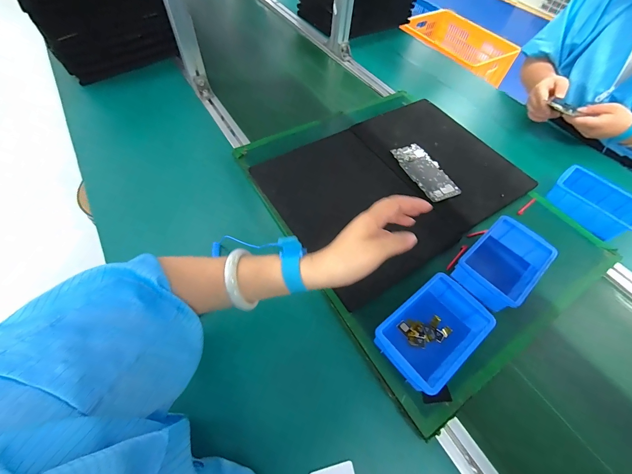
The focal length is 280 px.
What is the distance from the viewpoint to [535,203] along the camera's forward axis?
57.0 centimetres

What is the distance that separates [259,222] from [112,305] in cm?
32.0

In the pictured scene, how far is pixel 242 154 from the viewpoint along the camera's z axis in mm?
612

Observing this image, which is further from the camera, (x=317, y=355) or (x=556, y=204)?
(x=556, y=204)

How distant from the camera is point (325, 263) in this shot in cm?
30.3

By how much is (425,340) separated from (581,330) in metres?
0.652

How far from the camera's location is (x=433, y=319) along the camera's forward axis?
0.427m

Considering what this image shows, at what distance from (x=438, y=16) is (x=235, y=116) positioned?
6.925 ft

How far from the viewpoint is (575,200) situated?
566mm

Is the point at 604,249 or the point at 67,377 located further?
the point at 604,249

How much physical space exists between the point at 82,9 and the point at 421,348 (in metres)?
1.058

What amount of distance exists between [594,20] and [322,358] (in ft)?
3.293

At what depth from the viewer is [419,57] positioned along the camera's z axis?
39.12 inches

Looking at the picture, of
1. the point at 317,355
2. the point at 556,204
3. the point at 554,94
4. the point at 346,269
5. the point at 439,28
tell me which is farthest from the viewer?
the point at 439,28

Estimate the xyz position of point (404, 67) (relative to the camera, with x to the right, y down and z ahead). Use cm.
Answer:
(32.6, -62.8, 103.2)

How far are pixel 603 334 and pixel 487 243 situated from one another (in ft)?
1.617

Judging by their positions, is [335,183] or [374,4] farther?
[374,4]

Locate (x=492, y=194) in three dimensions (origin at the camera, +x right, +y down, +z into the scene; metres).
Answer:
(0.364, -0.088, 0.575)

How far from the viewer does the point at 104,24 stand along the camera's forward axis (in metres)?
0.734

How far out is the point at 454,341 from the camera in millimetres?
406

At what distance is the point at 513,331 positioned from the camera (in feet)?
1.378

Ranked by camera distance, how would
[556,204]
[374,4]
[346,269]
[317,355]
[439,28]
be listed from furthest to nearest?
[439,28] > [374,4] > [556,204] > [317,355] > [346,269]

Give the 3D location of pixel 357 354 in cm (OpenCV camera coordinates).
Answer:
(5.9, 17.0, 40.4)
